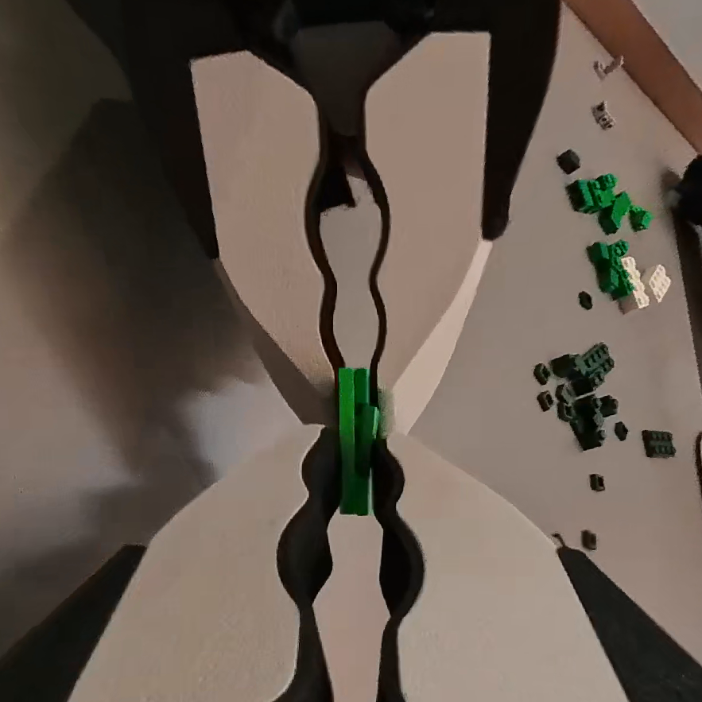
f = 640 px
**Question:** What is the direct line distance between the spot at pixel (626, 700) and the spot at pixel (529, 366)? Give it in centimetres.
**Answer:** 25.8 cm

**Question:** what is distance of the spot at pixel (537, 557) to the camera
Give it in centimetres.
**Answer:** 8.8 cm

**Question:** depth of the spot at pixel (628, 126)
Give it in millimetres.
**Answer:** 519 mm

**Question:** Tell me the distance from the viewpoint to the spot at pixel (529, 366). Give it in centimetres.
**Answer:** 31.5 cm

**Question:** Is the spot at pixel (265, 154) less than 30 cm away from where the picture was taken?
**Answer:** Yes

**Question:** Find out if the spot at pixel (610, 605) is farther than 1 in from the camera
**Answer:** Yes

